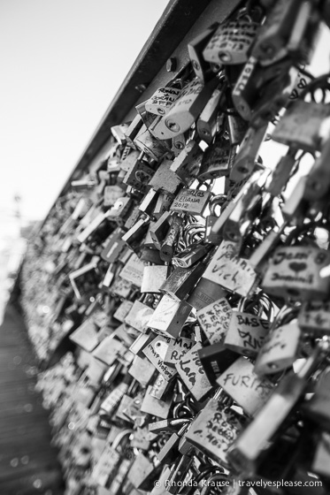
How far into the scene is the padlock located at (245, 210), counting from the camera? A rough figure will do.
0.27 meters
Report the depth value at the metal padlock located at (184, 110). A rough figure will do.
0.30 meters
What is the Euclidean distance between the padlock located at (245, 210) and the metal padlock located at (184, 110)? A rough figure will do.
0.09 meters
